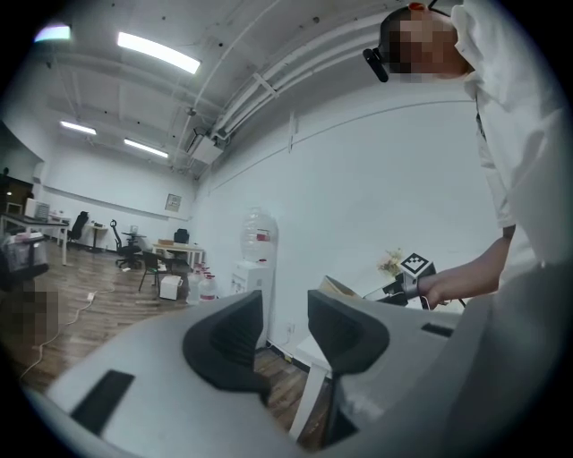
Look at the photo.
- I want to know how far the spot at (180,158) is from the camera. Use cm. Tell me briefly.
- It's about 324.9cm away.
- Based on this photo, what's the distance between the white wall seen at (376,189) and the spot at (238,281) (cm)? Tell me briefly.
- I get 127.9cm.
- Is the spot at (250,165) at a shallower depth than the spot at (371,150)?
- no
- whats closer to the camera the white wall seen at (376,189) or the spot at (304,110)
Tell me briefly.
- The white wall seen at (376,189) is closer to the camera.
